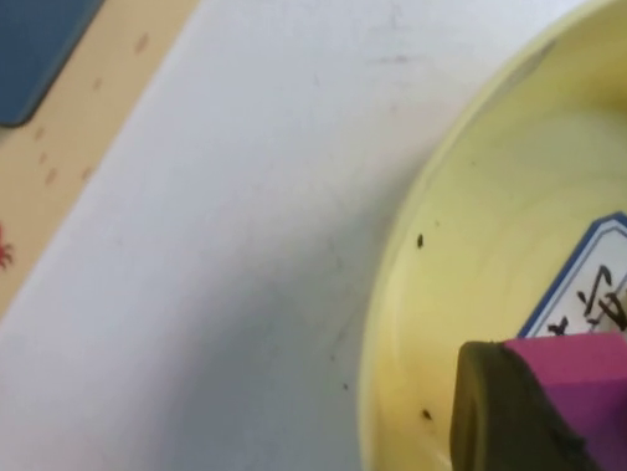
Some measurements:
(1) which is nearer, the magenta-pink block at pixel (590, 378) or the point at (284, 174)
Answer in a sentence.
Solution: The magenta-pink block at pixel (590, 378) sits closer.
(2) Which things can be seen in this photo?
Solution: A yellow bowl with a dark-bordered label or design inside, a magenta-pink block, a dark gripper-like part, a white surface, a tan strip with reddish marks and a dark blue object in the corner.
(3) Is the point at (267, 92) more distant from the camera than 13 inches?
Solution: No
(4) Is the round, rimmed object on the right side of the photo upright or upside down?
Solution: It is upright, with its open side facing up.
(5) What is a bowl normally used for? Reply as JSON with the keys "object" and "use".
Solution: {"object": "bowl", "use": "holding or serving food"}
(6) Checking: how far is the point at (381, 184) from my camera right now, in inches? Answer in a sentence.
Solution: That's 6.6 inches.
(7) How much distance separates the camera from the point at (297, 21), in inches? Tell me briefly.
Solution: 6.4 inches, roughly.
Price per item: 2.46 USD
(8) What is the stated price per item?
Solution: 2.46 USD
